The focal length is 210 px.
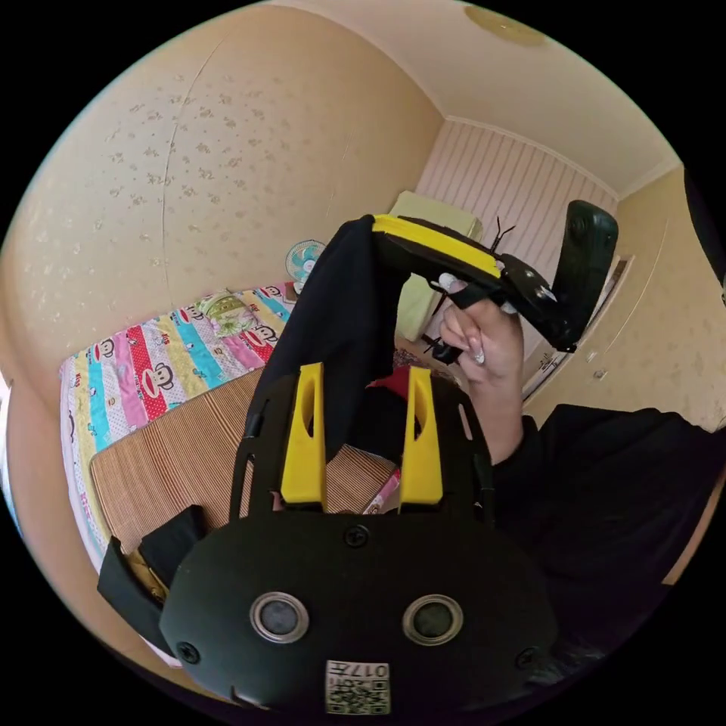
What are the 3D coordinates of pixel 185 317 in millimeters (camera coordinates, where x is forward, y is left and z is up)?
(1229, 1365, 406)

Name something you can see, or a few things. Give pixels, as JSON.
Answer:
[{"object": "black shirt", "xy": [340, 318]}]

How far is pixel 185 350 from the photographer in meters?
1.057

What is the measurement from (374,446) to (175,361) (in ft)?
4.141

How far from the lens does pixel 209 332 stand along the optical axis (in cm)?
122.9

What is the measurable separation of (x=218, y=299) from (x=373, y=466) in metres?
1.610

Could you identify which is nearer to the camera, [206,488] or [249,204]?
[206,488]

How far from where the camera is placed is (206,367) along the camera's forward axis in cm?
103.7

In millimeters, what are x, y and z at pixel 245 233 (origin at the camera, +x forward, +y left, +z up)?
(1318, 961, 1094)

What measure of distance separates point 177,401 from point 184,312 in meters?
0.863

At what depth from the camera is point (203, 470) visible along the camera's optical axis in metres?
0.670

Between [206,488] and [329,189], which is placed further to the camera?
[329,189]

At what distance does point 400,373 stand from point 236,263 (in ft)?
5.163

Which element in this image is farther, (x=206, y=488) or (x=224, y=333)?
(x=224, y=333)

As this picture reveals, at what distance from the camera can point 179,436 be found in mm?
712

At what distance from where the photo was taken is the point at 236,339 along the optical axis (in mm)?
1269

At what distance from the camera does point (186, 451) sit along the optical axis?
68.4 cm

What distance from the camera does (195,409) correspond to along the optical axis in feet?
2.742
